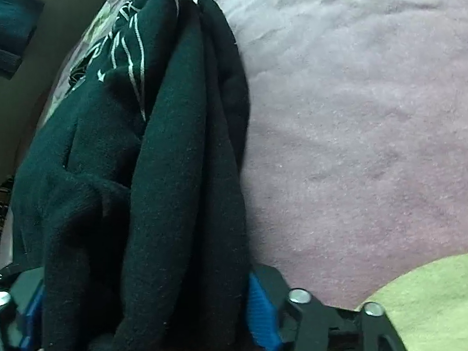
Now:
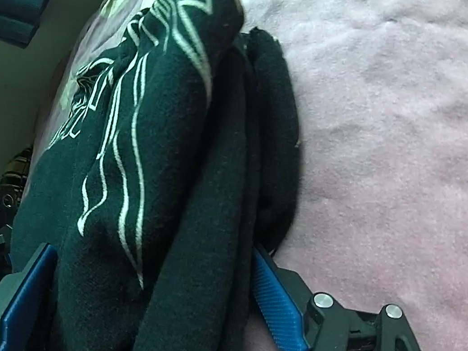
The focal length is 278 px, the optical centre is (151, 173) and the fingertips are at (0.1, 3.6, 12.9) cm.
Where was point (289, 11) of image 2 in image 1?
out of view
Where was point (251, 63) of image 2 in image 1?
[201, 10]
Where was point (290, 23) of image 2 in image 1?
out of view
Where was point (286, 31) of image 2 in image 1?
[228, 3]
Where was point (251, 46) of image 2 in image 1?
[200, 2]
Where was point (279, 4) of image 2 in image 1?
out of view
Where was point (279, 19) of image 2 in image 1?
[224, 0]
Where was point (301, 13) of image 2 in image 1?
out of view
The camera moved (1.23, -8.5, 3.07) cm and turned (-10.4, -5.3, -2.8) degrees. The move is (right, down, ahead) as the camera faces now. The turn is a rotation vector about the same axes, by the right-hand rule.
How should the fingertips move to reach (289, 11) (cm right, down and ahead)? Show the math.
In image 1: out of view, so can't triangulate
Depth ≈ 11.7 cm
Right of the camera ≈ 7.5 cm
Down from the camera ≈ -8.7 cm
Offset = (right, down, depth) − fingertips = (7.5, -8.7, 11.7) − (0.1, 3.6, 12.9) = (7.4, -12.3, -1.2) cm
Between the fingers? no
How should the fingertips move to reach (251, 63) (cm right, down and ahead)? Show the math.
In image 1: (201, 10)
Lens distortion: too large to triangulate
Depth ≈ 11.6 cm
Right of the camera ≈ 4.6 cm
Down from the camera ≈ -5.1 cm
Offset = (right, down, depth) − fingertips = (4.6, -5.1, 11.6) − (0.1, 3.6, 12.9) = (4.5, -8.7, -1.3) cm
Between the fingers? no
